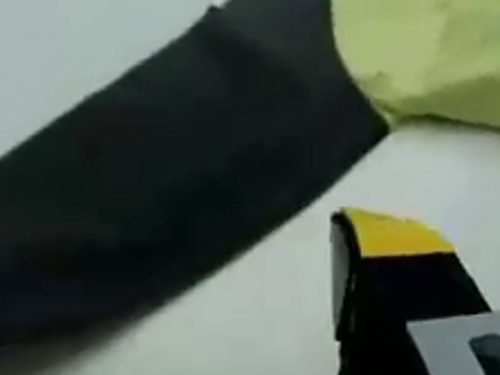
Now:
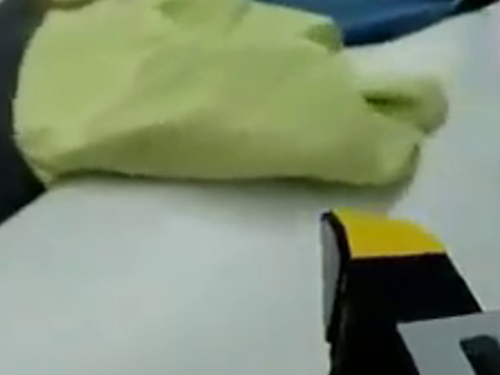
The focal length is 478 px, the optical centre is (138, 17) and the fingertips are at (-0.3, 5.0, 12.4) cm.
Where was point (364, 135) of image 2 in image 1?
out of view
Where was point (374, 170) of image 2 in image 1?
out of view
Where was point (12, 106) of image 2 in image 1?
[338, 52]
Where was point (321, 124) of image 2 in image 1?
out of view
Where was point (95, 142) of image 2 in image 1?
[435, 89]
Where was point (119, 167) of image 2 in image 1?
[450, 113]
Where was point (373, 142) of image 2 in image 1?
out of view
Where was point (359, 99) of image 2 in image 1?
out of view
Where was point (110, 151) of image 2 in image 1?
[447, 98]
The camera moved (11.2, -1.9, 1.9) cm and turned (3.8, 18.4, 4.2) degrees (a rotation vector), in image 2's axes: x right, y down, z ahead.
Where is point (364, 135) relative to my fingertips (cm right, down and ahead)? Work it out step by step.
Match in image 1: out of view, so can't triangulate
Estimated depth ≈ 23.3 cm
Right of the camera ≈ 12.2 cm
Down from the camera ≈ 6.4 cm
Offset = (right, down, depth) − fingertips = (12.2, 6.4, 23.3) − (-0.3, 5.0, 12.4) = (12.5, 1.4, 10.9) cm
Is that point where the fingertips would close? no
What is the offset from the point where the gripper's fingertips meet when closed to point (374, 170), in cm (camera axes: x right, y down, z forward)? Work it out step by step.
Match in image 1: out of view, so can't triangulate
Estimated depth ≈ 22.9 cm
Right of the camera ≈ 12.9 cm
Down from the camera ≈ 8.4 cm
Offset = (right, down, depth) − fingertips = (12.9, 8.4, 22.9) − (-0.3, 5.0, 12.4) = (13.2, 3.4, 10.5) cm
Is that point where the fingertips would close? no
